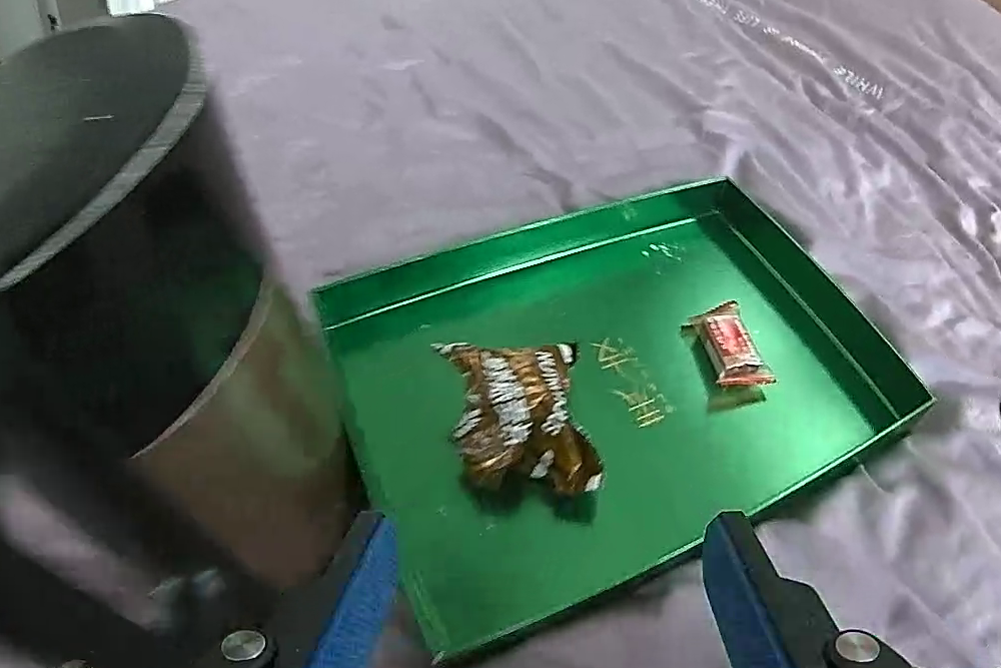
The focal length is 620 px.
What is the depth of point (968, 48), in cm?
49.9
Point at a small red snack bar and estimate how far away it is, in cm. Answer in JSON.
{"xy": [731, 347], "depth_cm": 33.7}
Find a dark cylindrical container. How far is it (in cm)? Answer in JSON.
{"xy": [73, 331], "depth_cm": 10.5}
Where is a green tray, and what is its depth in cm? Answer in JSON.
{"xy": [834, 281], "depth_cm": 37.6}
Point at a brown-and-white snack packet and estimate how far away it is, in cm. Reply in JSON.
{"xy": [529, 417], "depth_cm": 26.7}
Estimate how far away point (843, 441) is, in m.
0.317
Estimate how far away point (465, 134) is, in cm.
45.9
